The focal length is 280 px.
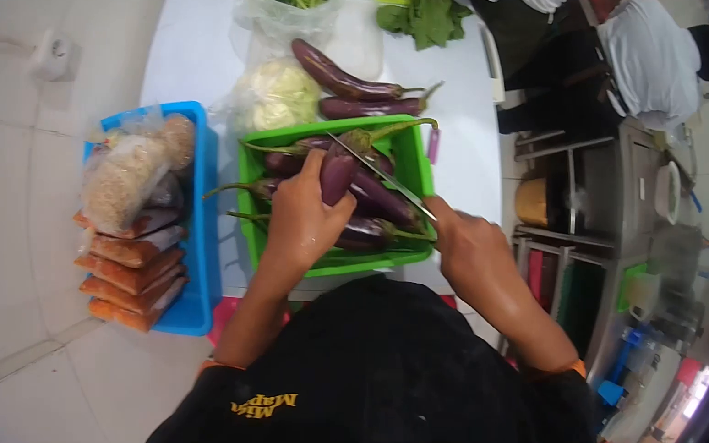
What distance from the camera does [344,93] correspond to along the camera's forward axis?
465 mm

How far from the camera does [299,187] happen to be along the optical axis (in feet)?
0.989

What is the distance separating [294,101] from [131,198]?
303mm

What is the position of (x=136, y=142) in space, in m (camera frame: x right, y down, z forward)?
(-0.323, -0.114, 0.316)

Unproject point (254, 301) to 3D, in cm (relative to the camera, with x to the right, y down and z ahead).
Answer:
(-11.6, 9.5, 30.9)

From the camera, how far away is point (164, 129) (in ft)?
1.132

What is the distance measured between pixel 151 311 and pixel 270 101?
413 mm

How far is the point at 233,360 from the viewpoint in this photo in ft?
1.042

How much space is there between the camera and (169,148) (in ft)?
1.141

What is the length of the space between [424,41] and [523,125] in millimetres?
1315

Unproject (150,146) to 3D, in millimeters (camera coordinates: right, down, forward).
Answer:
(-294, -105, 320)

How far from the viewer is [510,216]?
1.485m

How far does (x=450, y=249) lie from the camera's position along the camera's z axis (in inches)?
11.01

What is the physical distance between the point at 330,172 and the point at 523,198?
1479mm

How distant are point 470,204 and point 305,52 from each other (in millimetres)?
438

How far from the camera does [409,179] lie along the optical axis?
0.475 m

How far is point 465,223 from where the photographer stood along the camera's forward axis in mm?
277
